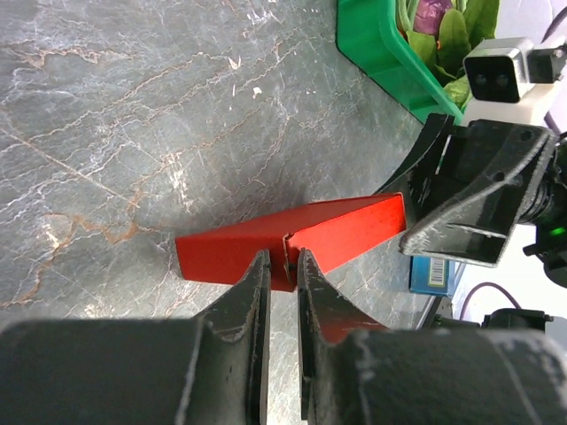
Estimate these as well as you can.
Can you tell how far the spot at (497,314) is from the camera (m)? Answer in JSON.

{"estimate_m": 0.466}

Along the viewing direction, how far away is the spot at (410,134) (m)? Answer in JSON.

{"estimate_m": 0.495}

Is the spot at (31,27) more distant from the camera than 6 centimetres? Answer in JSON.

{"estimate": true}

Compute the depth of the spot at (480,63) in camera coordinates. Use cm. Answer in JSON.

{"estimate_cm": 26.0}

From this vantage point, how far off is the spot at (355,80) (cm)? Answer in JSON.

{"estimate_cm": 36.6}

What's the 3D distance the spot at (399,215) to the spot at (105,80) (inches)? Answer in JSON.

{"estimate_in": 7.5}

